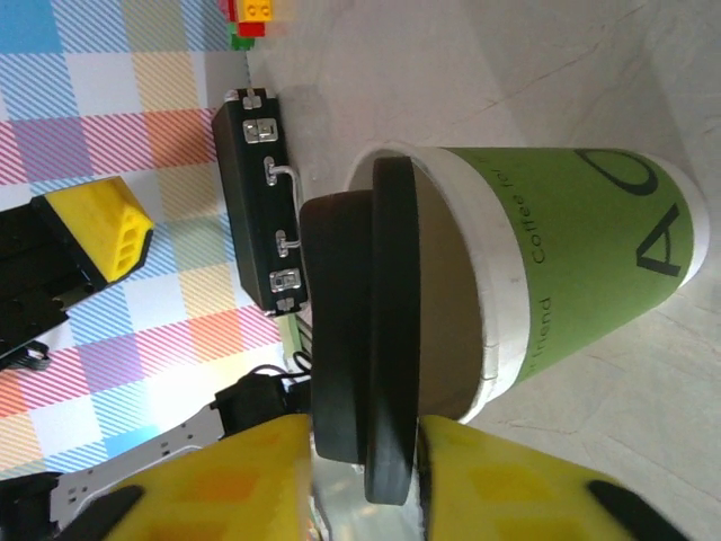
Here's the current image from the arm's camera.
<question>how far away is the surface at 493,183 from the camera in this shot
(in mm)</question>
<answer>Its depth is about 112 millimeters.</answer>
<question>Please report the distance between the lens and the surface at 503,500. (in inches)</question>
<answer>The camera is 2.4 inches from the surface at 503,500.</answer>
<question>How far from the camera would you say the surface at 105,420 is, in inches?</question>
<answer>Depth: 29.2 inches.</answer>
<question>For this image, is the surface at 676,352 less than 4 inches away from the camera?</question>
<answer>Nope.</answer>
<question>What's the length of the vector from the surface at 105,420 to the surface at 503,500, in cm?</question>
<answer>Straight line: 84.1 centimeters.</answer>
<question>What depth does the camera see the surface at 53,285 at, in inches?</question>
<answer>9.9 inches or so.</answer>
